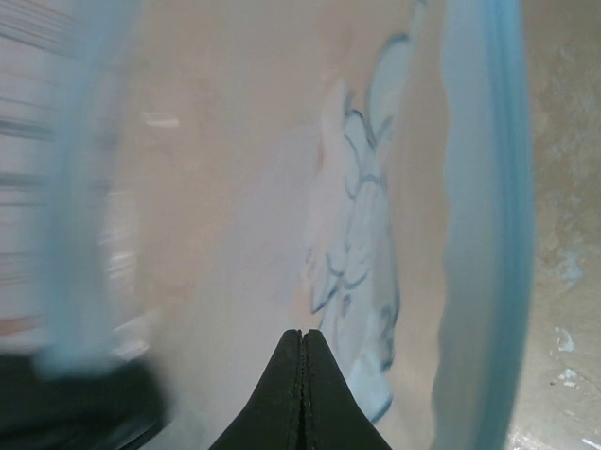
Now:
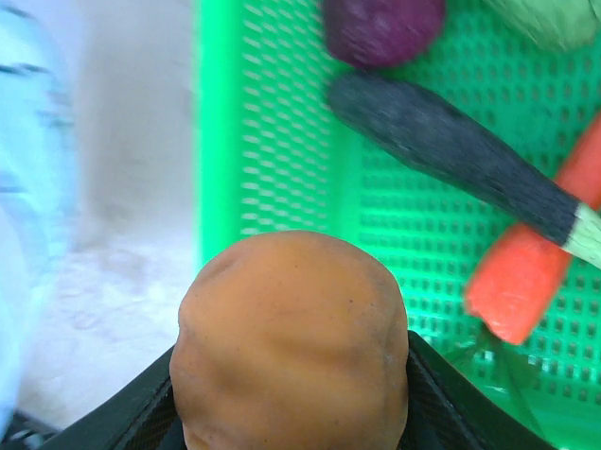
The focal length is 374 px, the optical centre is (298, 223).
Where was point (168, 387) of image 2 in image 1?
on the gripper
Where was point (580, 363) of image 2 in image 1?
out of view
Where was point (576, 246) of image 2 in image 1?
out of view
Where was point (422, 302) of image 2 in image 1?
out of view
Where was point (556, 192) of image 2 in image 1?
out of view
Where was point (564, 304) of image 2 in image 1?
out of view
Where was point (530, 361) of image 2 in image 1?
out of view
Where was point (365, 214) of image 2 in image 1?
out of view
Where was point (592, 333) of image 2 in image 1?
out of view
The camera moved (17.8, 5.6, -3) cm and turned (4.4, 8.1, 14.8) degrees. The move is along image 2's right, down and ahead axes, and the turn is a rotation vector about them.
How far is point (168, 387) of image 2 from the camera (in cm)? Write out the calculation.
Same point in image 1: it moves with the camera, so can't triangulate
Estimated depth ~ 7.2 cm
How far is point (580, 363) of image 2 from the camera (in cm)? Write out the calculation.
Same point in image 1: out of view, so can't triangulate
Estimated depth ~ 19.0 cm
